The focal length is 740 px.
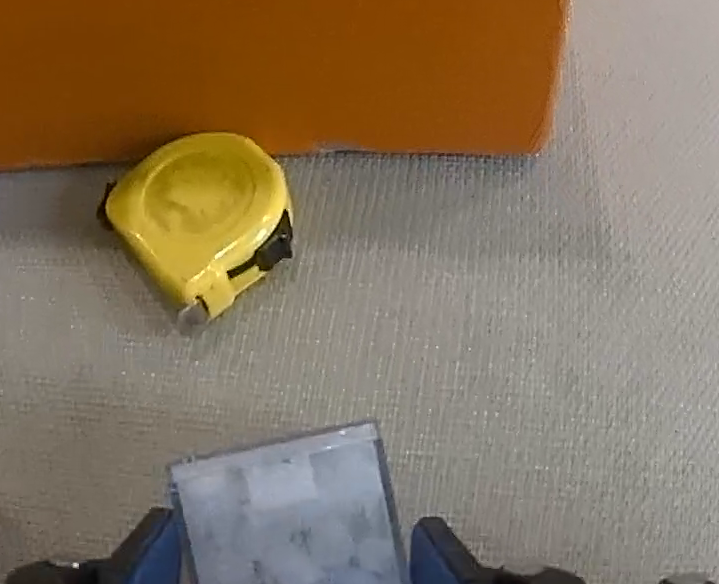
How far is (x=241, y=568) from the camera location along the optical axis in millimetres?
127

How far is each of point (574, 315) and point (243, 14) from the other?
125 millimetres

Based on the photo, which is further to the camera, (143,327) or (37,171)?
(37,171)

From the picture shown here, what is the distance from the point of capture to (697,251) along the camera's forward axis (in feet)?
0.715

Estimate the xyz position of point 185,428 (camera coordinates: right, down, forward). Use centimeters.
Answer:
(-4.7, 3.7, 19.4)

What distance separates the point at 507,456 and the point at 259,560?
0.081m

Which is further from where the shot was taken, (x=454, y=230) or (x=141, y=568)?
(x=454, y=230)

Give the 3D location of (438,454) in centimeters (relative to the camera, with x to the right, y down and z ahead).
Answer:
(2.1, 4.2, 18.7)

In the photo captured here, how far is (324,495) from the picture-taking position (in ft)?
0.438

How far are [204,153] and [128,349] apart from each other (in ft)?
0.211

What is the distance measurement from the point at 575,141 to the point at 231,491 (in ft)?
0.565

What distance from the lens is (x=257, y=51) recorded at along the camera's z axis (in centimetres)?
20.5

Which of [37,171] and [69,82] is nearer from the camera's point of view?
[69,82]

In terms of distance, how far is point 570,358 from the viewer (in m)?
0.200

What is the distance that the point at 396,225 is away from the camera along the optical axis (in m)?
0.227

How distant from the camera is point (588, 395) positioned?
0.194 meters

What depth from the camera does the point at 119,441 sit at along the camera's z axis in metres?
0.193

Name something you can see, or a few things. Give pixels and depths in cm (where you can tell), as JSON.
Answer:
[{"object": "orange box", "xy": [151, 1], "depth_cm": 18.9}, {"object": "yellow tape measure", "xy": [202, 221], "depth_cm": 21.2}, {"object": "clear plastic case", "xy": [292, 557]}, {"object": "beige sofa cushion", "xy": [562, 321], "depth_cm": 20.6}]
